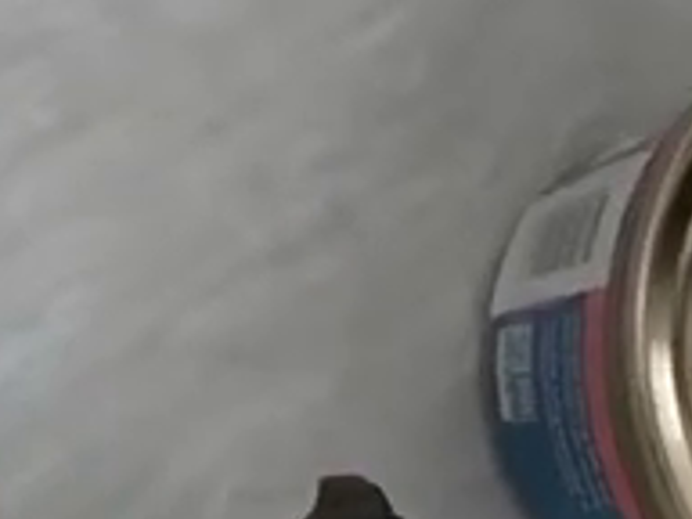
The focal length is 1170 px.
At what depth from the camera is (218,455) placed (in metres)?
0.158

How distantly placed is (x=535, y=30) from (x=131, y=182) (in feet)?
0.230

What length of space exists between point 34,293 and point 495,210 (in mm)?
70

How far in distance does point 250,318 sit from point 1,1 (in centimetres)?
5.2

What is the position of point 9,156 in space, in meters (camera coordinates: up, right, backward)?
(0.013, -0.042, -0.154)

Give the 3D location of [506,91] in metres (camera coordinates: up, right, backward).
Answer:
(0.026, 0.026, -0.184)

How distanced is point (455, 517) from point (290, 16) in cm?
7.7

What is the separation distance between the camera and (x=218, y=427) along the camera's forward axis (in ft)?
0.521

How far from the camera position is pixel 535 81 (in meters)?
0.186

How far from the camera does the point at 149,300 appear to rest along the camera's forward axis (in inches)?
6.22

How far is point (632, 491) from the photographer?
0.132 meters

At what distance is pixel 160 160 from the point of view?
0.161 meters

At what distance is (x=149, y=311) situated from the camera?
15.8cm

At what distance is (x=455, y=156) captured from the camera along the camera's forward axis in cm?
17.9

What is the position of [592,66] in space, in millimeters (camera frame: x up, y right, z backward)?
(32, 41, -191)

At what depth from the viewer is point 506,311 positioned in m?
0.167
